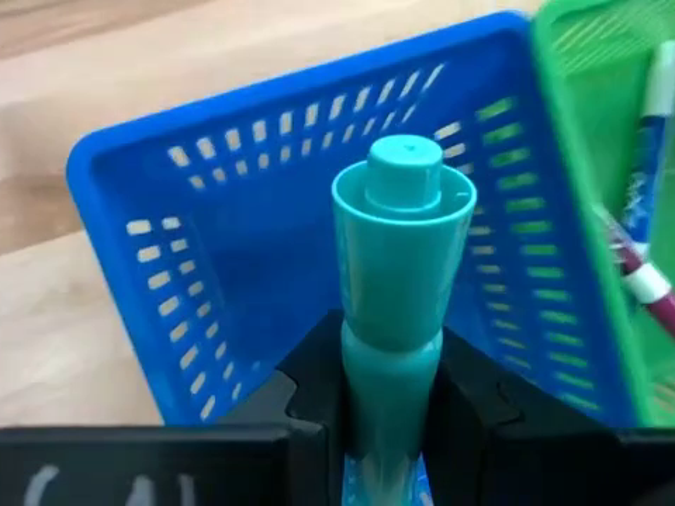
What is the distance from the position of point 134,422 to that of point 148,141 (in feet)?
0.353

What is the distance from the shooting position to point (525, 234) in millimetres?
134

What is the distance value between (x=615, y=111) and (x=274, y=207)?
0.444ft

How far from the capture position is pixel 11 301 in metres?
0.146

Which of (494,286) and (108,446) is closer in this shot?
(108,446)

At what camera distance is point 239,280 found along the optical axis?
0.501 ft

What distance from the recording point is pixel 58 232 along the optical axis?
0.148 meters

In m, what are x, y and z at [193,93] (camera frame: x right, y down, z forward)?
(-0.048, -0.053, 0.153)

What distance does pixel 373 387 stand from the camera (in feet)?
0.237

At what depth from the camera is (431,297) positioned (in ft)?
0.207

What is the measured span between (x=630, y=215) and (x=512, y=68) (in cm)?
9.3

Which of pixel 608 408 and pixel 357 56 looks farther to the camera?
pixel 608 408

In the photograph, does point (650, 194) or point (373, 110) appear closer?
point (373, 110)

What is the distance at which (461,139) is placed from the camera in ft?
0.479

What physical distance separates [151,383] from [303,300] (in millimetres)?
66

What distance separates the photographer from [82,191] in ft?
0.310

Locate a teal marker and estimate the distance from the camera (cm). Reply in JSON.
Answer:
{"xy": [398, 253], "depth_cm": 5.8}

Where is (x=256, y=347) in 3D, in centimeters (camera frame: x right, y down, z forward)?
(-2.7, 3.2, 15.5)
